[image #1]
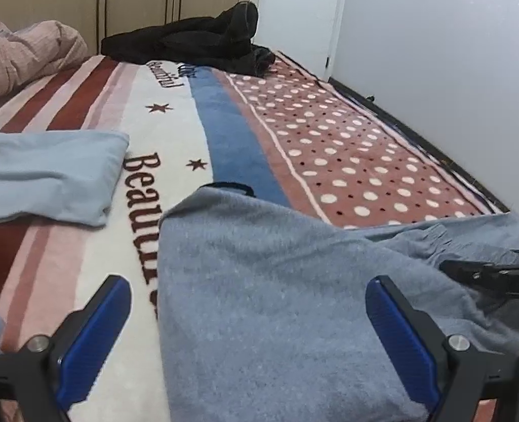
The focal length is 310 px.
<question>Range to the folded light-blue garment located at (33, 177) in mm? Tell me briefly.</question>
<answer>That's 287 mm.</answer>
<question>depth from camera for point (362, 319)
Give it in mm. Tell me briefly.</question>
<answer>About 197 mm from the camera.</answer>
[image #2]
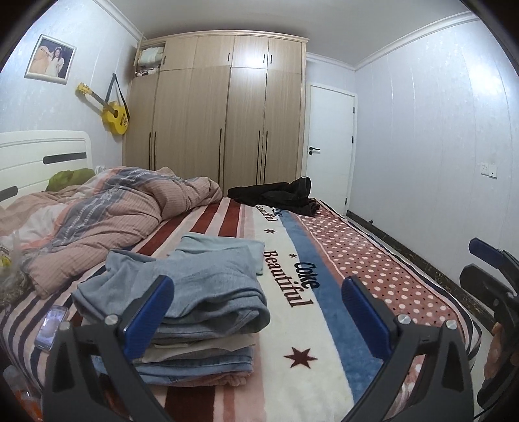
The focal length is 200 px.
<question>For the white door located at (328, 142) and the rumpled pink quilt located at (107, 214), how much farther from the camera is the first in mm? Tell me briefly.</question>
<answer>By about 2091 mm.</answer>
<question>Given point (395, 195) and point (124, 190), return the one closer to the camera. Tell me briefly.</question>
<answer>It looks like point (124, 190) is nearer.</answer>
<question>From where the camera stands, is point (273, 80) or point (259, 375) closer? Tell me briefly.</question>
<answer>Point (259, 375) is in front.</answer>
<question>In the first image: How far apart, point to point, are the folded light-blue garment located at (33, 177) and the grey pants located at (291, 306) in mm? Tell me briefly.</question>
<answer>About 309 mm.</answer>
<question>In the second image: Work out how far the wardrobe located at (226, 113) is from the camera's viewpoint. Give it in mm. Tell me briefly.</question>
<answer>Roughly 1957 mm.</answer>
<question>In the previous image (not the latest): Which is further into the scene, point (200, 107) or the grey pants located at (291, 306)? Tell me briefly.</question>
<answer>Point (200, 107) is the more distant one.</answer>
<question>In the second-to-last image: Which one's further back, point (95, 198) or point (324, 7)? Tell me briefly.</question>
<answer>Point (324, 7) lies farther out.</answer>
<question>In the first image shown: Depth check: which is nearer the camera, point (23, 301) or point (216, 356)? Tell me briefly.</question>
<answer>Point (216, 356), I think.</answer>
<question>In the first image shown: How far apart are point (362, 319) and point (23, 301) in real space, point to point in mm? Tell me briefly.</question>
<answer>Straight line: 269 mm.</answer>
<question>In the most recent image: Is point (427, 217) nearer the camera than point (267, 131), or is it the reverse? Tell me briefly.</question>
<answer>Point (427, 217) is nearer the lens.</answer>
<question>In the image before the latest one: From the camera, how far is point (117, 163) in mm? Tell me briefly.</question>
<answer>That's 354 mm.</answer>
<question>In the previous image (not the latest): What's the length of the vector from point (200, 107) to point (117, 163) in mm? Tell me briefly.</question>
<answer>Straight line: 262 mm.</answer>
